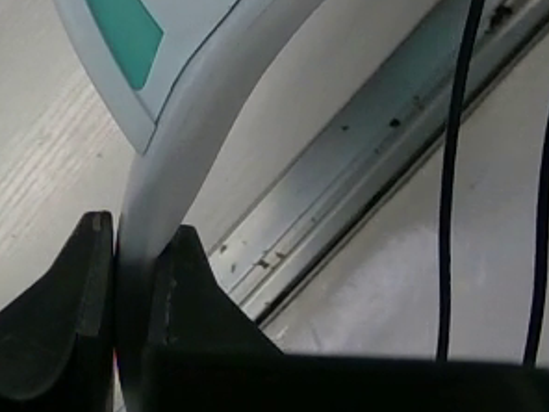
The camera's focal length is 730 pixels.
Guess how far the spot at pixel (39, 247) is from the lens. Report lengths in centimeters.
34.7 centimeters from the camera.
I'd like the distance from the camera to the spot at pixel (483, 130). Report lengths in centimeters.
Depth: 33.6 centimeters.
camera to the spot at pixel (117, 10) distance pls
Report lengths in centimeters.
It's 10.9 centimeters away.
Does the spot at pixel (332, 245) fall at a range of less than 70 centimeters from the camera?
Yes
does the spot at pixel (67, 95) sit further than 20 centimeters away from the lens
Yes
